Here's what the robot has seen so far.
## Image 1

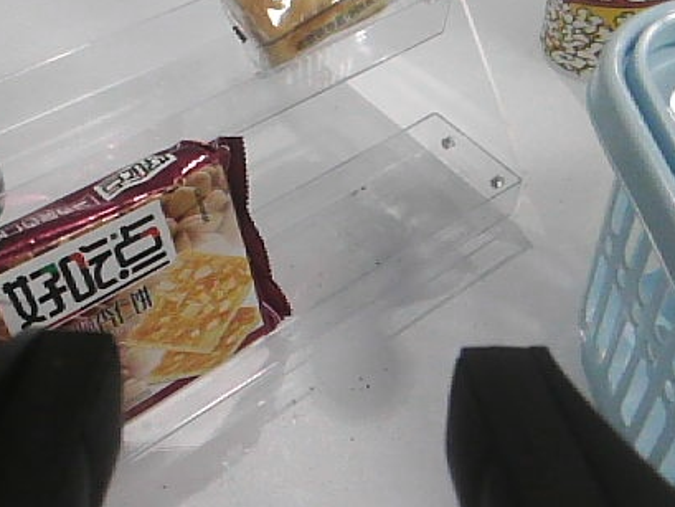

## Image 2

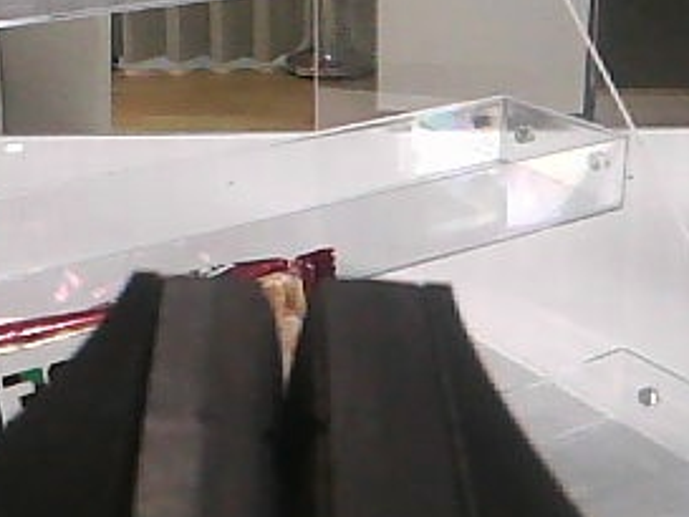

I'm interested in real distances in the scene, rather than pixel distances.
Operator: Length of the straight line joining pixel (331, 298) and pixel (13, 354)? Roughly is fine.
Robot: approximately 24 centimeters
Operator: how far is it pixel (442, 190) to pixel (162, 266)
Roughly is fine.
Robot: approximately 12 centimeters
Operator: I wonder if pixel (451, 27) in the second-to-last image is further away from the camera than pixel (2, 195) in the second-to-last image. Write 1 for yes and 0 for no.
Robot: 1
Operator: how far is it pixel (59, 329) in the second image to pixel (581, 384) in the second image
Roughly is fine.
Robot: approximately 31 centimeters
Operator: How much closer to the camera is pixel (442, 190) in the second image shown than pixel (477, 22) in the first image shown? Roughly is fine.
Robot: 19 centimeters
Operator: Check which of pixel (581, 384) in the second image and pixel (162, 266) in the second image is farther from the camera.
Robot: pixel (581, 384) in the second image
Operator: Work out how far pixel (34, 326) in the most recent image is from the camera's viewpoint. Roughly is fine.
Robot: approximately 35 centimeters
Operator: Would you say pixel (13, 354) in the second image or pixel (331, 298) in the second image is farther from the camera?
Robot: pixel (13, 354) in the second image
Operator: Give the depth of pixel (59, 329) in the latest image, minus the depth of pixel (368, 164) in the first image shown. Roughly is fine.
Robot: -20 centimeters
